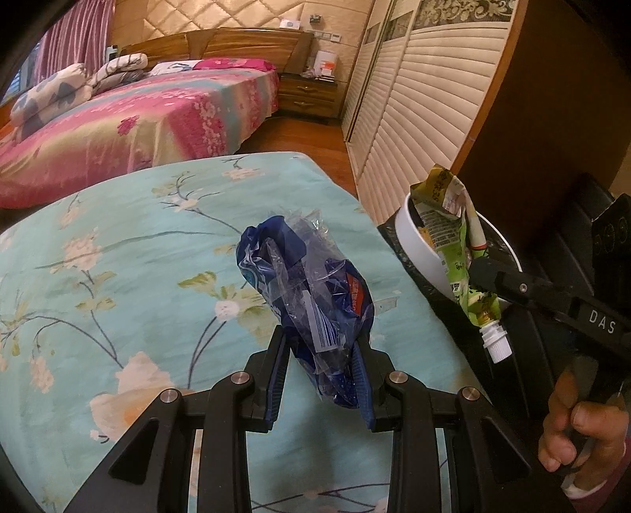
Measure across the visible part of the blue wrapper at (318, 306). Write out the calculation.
Actual span ≈ 4.2 cm
Edges: (284, 329), (363, 278)
Span in pixels = √((363 − 284)² + (329 − 278)²) = 94 px
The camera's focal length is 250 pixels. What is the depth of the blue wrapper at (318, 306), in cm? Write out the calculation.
Depth = focal length × actual span / span in pixels = 250 × 4.2 / 94 = 11.2 cm
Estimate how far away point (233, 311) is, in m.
0.174
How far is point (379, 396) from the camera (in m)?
0.070
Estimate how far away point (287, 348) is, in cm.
10.3
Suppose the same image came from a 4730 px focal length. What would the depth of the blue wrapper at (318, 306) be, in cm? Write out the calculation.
Depth = focal length × actual span / span in pixels = 4730 × 4.2 / 94 = 211.3 cm
